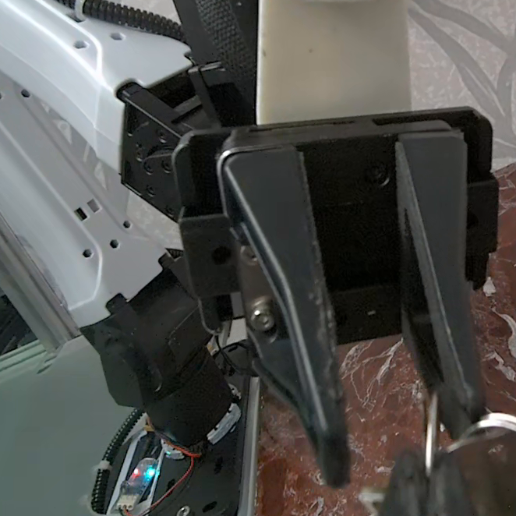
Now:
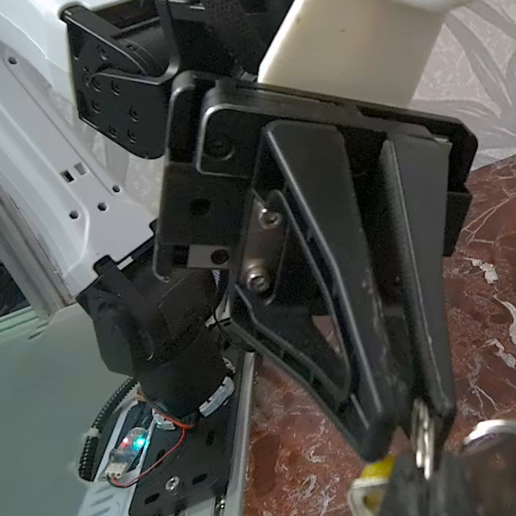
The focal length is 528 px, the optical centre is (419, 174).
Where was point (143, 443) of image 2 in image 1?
[153, 473]
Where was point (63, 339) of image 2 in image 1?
[70, 372]
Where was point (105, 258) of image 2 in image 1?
[117, 296]
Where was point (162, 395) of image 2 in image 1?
[170, 425]
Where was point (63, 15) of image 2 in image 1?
moved
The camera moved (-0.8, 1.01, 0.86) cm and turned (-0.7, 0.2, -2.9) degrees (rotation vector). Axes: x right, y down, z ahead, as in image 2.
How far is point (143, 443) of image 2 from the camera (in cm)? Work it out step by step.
In image 1: (153, 473)
Lens distortion: small, but non-square pixels can throw off triangulation
Depth ≈ 43.7 cm
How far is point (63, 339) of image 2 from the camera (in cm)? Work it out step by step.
In image 1: (70, 372)
Lens distortion: small, but non-square pixels can throw off triangulation
Depth ≈ 63.1 cm
